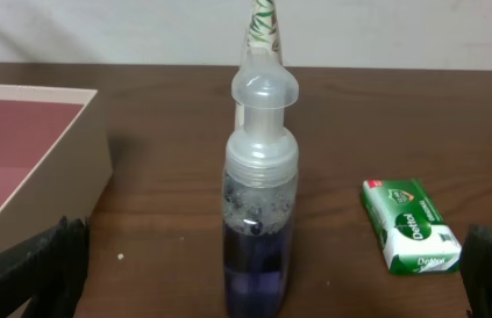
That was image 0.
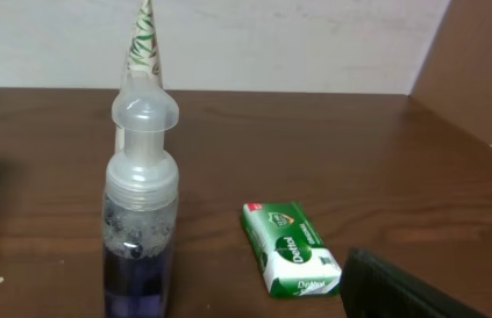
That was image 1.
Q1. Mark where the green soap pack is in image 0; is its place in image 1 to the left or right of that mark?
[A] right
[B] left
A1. [B] left

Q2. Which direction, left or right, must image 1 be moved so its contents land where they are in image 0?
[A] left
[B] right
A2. [B] right

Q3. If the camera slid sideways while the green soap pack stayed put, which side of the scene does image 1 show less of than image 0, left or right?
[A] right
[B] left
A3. [B] left

